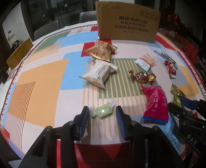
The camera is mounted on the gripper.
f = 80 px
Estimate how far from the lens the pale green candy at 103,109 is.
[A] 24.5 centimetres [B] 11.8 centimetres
B
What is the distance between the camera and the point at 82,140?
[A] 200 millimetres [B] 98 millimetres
B
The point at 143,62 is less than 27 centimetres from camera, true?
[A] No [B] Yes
B
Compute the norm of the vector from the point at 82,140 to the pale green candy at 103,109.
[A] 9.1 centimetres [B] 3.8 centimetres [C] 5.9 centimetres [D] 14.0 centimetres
C
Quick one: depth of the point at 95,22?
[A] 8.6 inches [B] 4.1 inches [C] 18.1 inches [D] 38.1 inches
C
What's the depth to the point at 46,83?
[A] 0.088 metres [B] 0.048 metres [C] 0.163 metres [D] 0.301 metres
C
